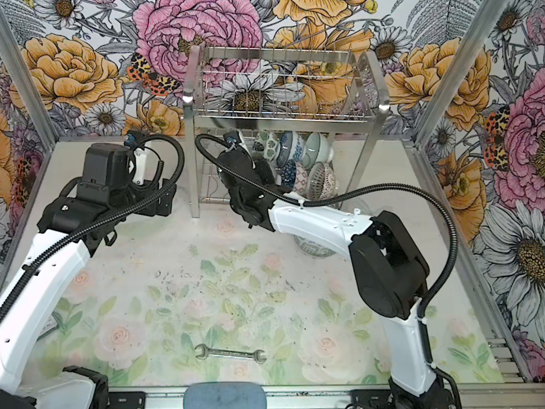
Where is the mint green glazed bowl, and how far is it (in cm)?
(317, 148), 105.2 cm
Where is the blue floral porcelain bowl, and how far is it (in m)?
(298, 143), 1.054 m
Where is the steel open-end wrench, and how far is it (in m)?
(206, 351), 0.822 m
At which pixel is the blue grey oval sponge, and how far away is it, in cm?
(202, 402), 74.5 cm
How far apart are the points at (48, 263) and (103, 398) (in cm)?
34.1
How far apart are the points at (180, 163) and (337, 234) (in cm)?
25.9
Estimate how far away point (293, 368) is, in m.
0.815
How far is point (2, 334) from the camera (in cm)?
41.7
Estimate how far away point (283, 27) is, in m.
0.989
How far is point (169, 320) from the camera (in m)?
0.869
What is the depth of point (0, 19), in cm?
93.3
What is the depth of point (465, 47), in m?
1.008
